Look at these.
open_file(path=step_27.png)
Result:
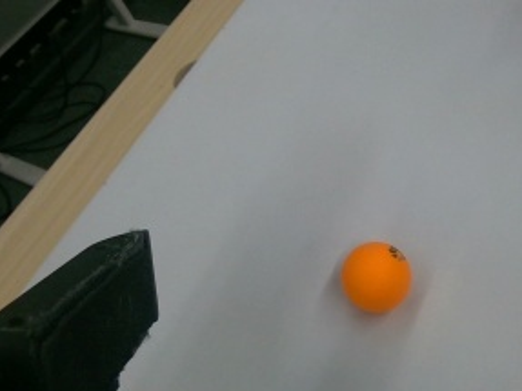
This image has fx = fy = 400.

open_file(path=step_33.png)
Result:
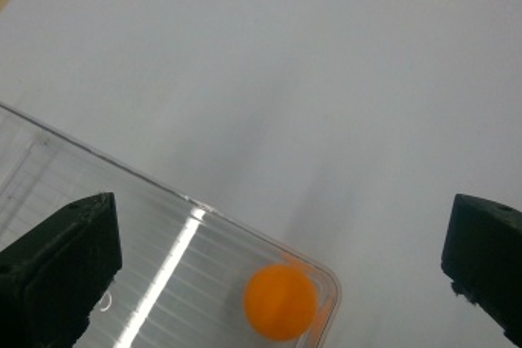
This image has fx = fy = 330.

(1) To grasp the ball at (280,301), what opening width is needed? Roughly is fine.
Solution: 4 centimeters, roughly.
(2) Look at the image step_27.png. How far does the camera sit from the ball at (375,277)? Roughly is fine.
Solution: Looks like 22 centimeters.
